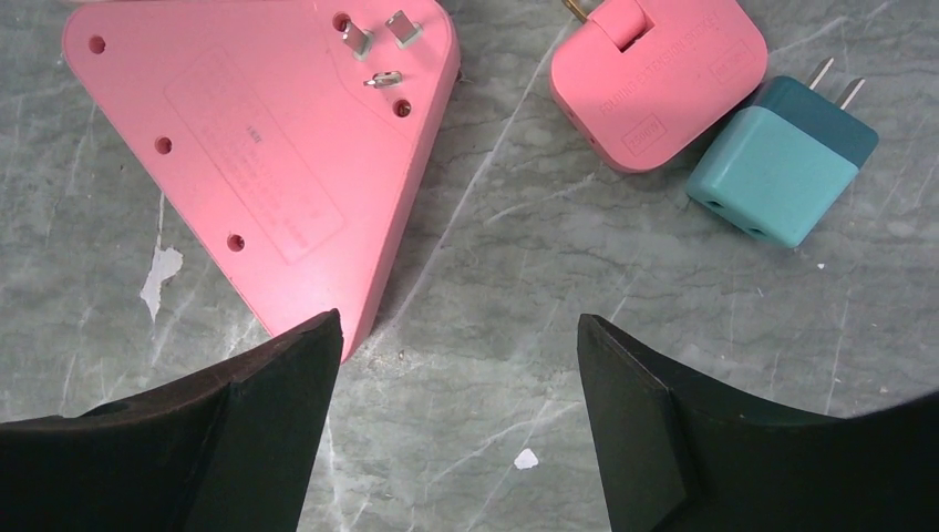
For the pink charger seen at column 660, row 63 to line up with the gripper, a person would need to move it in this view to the left.
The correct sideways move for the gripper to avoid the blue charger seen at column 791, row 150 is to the left.
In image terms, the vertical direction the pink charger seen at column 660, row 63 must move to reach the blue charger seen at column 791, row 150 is down.
